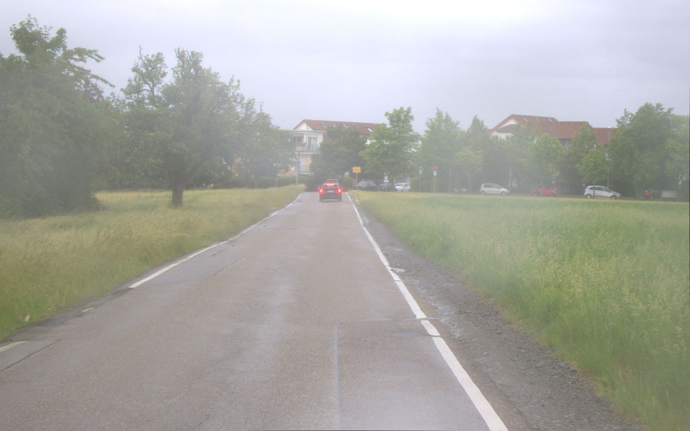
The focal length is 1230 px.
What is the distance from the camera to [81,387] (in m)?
9.52

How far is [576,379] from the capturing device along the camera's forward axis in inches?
410

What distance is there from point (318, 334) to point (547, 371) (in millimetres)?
2930

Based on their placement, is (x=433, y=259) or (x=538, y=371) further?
(x=433, y=259)

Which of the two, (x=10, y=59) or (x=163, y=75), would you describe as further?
(x=163, y=75)

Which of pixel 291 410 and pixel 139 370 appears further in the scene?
pixel 139 370

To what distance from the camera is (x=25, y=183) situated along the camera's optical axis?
47.3 metres

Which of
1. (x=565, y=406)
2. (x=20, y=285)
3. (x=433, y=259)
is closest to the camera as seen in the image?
(x=565, y=406)

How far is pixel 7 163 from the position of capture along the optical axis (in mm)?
45378

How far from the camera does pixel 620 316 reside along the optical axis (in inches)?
445

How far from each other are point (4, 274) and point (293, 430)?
659 centimetres

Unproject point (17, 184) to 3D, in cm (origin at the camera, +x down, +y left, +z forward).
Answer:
(-105, 1263, 4774)

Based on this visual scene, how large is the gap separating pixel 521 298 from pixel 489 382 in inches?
234

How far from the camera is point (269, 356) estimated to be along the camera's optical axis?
11202 mm

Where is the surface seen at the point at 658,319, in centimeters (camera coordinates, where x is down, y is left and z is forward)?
(90, -265, 1034)

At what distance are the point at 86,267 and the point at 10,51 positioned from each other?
43713 millimetres

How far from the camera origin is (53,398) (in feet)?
29.3

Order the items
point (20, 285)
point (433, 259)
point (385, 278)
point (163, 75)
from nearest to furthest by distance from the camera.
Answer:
1. point (20, 285)
2. point (385, 278)
3. point (433, 259)
4. point (163, 75)

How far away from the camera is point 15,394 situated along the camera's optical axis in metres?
9.26

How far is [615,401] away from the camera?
9307mm

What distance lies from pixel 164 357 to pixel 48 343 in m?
1.75

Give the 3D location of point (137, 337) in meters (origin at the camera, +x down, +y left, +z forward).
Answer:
(1.28, 2.10, 12.63)

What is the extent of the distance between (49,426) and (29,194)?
134 feet
